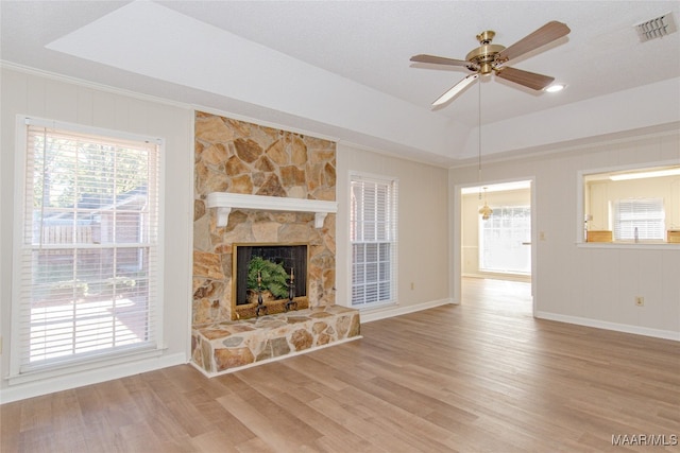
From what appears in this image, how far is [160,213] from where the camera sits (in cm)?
344

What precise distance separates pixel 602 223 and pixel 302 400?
7.34 metres

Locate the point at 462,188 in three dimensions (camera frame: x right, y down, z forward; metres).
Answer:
(2.23, -0.69, 6.63)

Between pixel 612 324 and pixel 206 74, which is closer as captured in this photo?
pixel 206 74

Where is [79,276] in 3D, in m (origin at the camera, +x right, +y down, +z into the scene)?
(-2.17, 0.41, 3.04)

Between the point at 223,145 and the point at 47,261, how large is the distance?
183 cm

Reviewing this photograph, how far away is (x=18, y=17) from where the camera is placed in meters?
2.21

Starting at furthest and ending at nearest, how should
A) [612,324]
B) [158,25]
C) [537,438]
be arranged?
[612,324] > [158,25] > [537,438]

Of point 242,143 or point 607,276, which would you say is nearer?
point 242,143

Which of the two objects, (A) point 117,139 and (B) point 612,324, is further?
(B) point 612,324

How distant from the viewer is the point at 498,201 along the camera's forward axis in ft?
35.5

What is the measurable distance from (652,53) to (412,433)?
3.86 m

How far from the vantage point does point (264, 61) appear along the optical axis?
335cm

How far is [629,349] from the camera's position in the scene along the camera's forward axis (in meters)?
4.02

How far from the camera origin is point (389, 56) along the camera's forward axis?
344 centimetres

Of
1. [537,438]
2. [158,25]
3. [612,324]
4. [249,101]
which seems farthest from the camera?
[612,324]

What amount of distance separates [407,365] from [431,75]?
9.68ft

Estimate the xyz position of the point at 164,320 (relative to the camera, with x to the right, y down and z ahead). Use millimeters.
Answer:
(-1663, 895, 3457)

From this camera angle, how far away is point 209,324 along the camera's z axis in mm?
3689

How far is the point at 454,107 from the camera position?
189 inches

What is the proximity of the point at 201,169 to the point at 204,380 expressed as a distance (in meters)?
1.99

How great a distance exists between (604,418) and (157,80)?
4176 mm

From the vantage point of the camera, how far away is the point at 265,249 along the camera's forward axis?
14.1 ft
